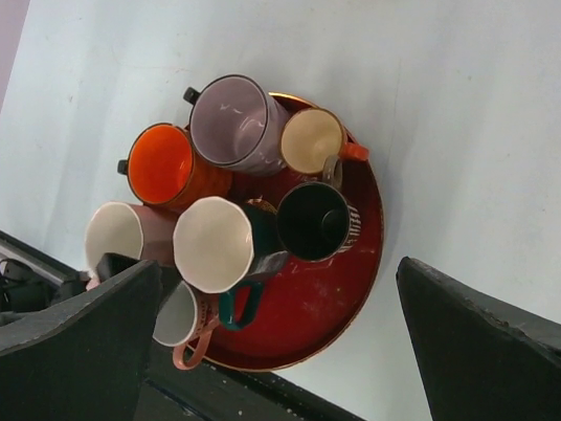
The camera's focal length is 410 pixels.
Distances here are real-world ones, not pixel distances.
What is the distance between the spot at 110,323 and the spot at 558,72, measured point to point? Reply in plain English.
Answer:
The direct distance between the spot at 110,323 and the spot at 558,72 works out to 410 millimetres.
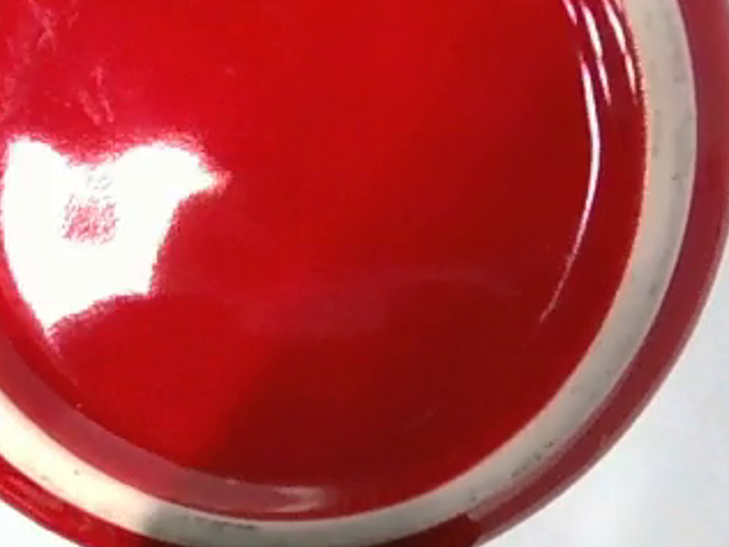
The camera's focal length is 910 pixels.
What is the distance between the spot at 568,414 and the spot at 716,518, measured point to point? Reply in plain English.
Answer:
The direct distance between the spot at 568,414 and the spot at 716,518 works out to 384 millimetres.
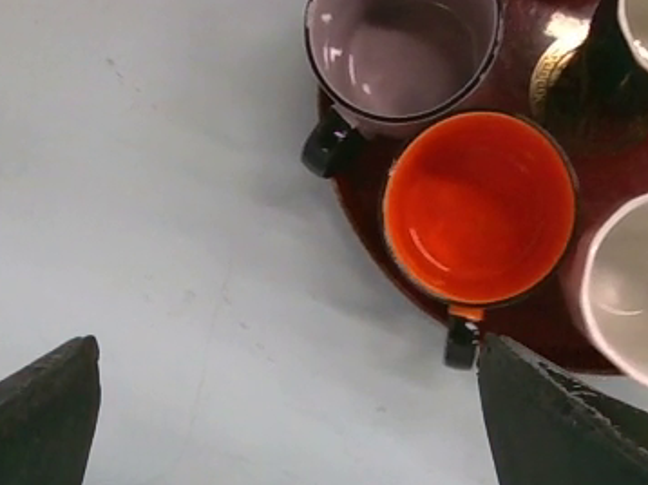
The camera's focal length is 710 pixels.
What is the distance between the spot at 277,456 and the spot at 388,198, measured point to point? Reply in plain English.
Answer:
The direct distance between the spot at 277,456 and the spot at 388,198 works out to 191 millimetres.
